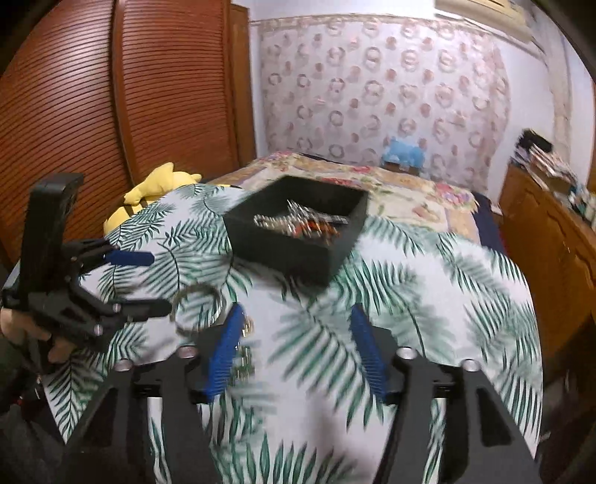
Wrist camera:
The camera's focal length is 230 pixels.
Input: Are the camera and the box at (283, 257) separated by more than 30 centimeters? (yes/no)
Output: No
Input: Taking depth into account, what's the distance between the floral cover at (410, 194) and the cuff at (197, 287) in cm? Use a full sentence.
Output: The distance separating the floral cover at (410, 194) and the cuff at (197, 287) is roughly 113.5 centimeters.
Input: What distance separates the floral cover at (410, 194) from the camera in cm? Use a full sentence.
Output: The z-distance from the camera to the floral cover at (410, 194) is 106.5 centimeters.
